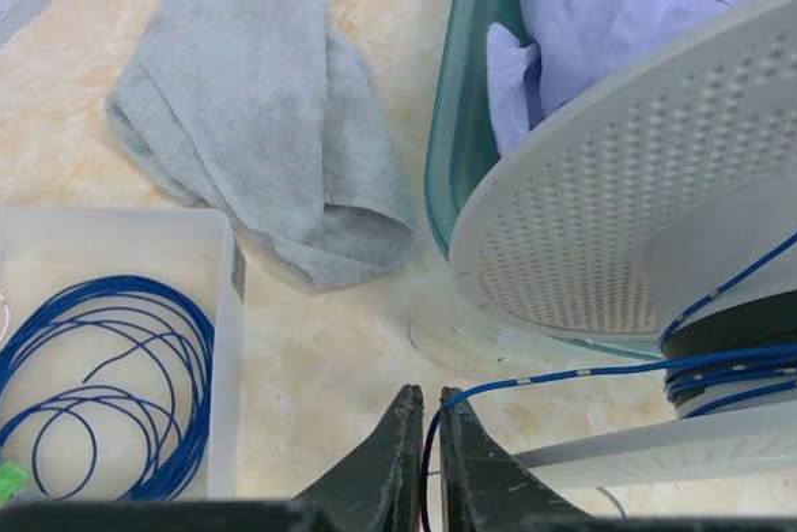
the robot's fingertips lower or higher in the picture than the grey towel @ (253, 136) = lower
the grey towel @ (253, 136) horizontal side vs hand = left
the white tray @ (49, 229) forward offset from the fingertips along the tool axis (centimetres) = 17
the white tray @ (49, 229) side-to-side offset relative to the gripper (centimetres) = left: 22
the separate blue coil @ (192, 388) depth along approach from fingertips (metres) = 0.11
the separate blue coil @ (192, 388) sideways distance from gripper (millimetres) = left: 139
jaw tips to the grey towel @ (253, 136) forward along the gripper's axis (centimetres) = 23
